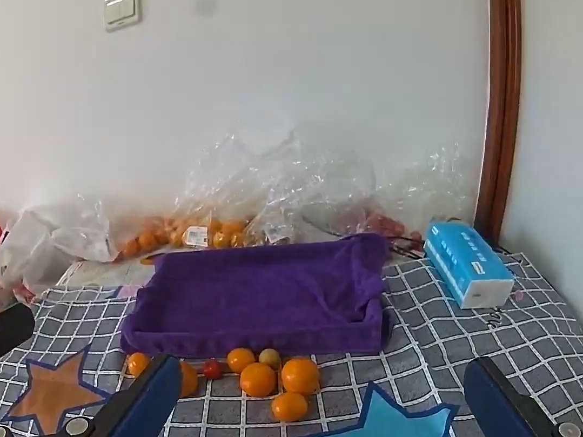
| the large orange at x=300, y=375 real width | 4.0cm |
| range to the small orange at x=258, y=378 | 34.0cm |
